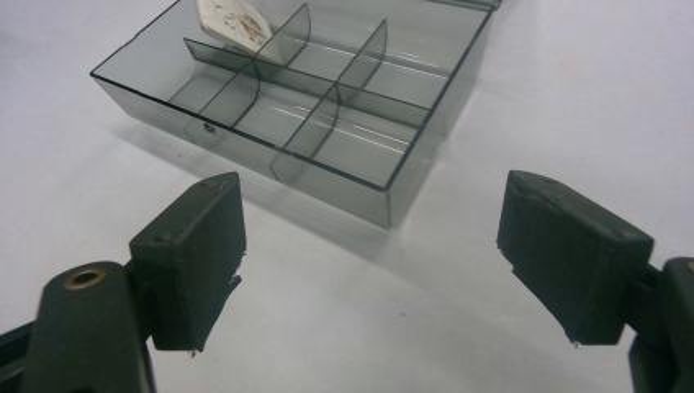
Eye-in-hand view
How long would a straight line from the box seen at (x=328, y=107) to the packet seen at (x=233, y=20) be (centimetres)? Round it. 9
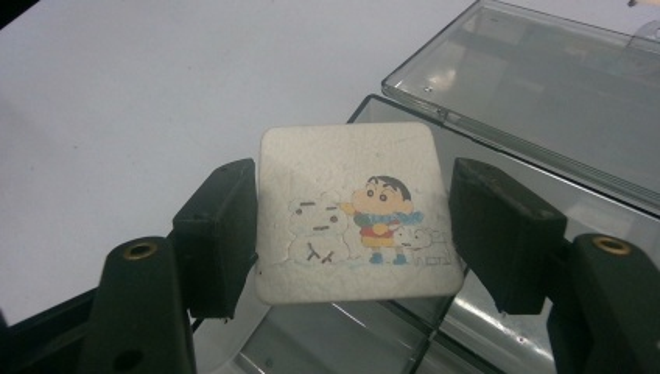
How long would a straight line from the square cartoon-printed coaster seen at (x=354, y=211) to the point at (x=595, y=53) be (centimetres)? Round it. 18
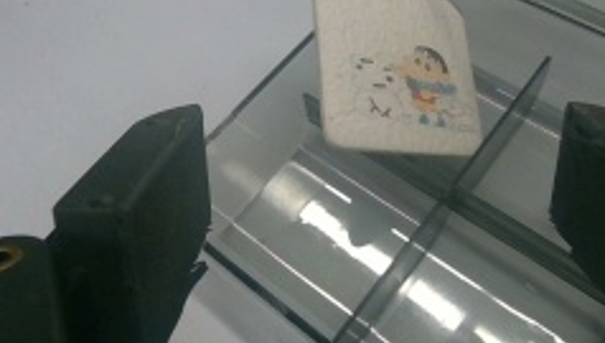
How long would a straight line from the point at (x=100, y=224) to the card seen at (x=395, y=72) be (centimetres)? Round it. 12
